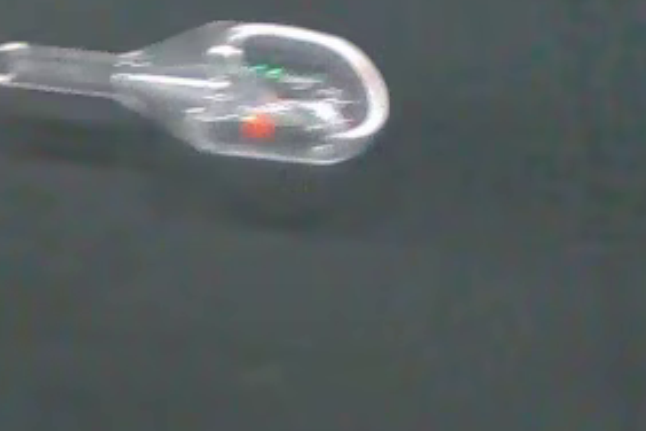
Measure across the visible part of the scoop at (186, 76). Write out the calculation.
Actual size ≈ 3.0 cm
Opposite edges: (179, 140), (192, 31)
Apparent size = sqrt((192 - 179)^2 + (140 - 31)^2) = 110 px
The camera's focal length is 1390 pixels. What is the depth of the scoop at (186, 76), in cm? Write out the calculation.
Depth = focal length * actual size / apparent size = 1390 * 3.0 / 110 = 37.9 cm
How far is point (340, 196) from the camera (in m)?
0.393
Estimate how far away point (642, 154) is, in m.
0.417
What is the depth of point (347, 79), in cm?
39.3
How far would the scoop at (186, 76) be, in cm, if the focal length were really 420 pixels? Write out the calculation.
Depth = focal length * actual size / apparent size = 420 * 3.0 / 110 = 11.5 cm
